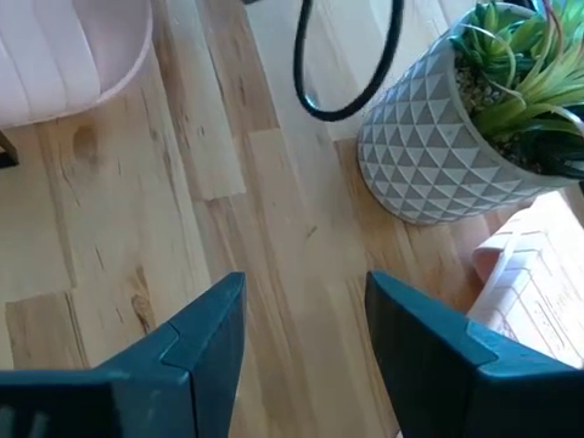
Input: How far sideways, vertically and forward or back is the plant located at (534, 73) from the tool tip?
Output: 13.2 cm right / 5.5 cm up / 13.3 cm forward
